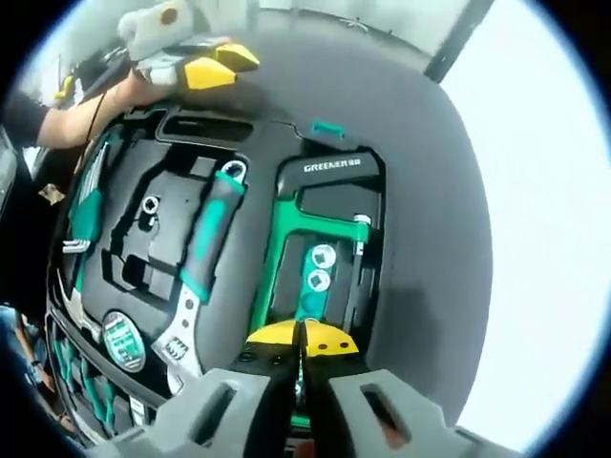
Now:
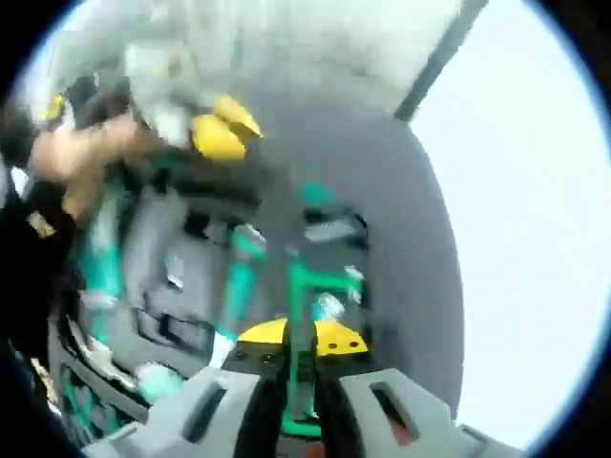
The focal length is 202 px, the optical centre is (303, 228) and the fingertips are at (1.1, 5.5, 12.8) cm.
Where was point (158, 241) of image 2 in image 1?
[139, 182]
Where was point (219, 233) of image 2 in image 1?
[205, 170]
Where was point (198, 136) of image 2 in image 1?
[186, 70]
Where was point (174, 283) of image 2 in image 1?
[148, 223]
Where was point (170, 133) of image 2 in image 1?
[162, 74]
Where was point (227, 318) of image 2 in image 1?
[196, 260]
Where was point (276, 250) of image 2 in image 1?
[265, 186]
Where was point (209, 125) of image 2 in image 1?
[199, 58]
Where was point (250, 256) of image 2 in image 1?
[232, 189]
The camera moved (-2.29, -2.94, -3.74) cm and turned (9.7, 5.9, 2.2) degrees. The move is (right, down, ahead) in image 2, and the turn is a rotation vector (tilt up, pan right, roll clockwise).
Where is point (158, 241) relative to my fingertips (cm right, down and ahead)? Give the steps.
Same point in image 1: (139, 182)
Lens distortion: too large to triangulate
Depth ~ 17.0 cm
Right of the camera ~ -15.1 cm
Down from the camera ~ 1.4 cm
Offset = (right, down, depth) - fingertips = (-15.1, 1.4, 17.0) - (1.1, 5.5, 12.8) = (-16.2, -4.1, 4.2) cm
Between the fingers? no
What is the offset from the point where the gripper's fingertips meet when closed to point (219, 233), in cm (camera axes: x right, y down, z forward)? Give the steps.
Same point in image 1: (205, 170)
Lens distortion: too large to triangulate
Depth ~ 19.4 cm
Right of the camera ~ -8.6 cm
Down from the camera ~ 0.5 cm
Offset = (right, down, depth) - fingertips = (-8.6, 0.5, 19.4) - (1.1, 5.5, 12.8) = (-9.7, -5.0, 6.6) cm
Between the fingers? no
